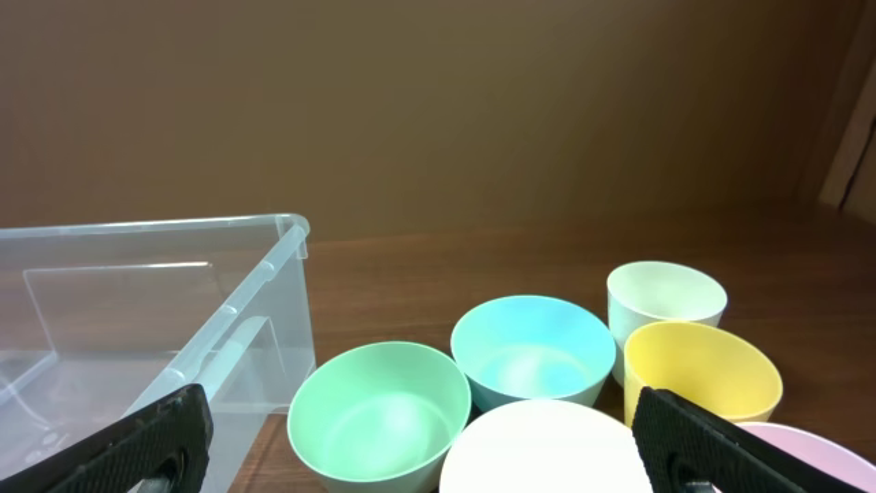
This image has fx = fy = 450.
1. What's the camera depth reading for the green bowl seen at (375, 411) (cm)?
33.6
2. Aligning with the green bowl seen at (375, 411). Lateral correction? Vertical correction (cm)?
left 4.5, then down 18.3
